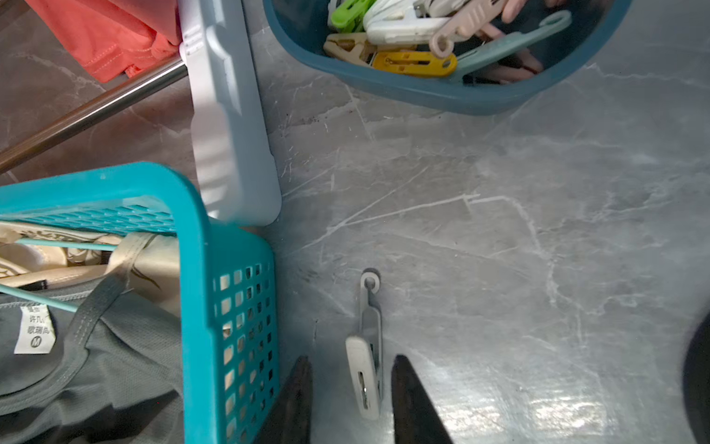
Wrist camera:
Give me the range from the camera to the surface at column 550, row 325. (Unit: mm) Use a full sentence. The estimated depth of the surface at column 550, row 325 from the camera is 176 millimeters.
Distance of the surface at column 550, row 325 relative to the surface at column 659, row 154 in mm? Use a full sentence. The vector from the surface at column 659, row 154 to the surface at column 550, row 325 has a length of 99 millimeters.
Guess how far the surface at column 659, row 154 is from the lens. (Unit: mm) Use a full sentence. Looking through the camera, the surface at column 659, row 154 is about 159 millimeters away.
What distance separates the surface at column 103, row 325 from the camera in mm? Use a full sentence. The surface at column 103, row 325 has a depth from the camera of 207 millimeters.
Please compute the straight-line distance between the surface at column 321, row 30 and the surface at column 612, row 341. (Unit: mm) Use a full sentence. The distance separating the surface at column 321, row 30 and the surface at column 612, row 341 is roughly 234 millimeters.
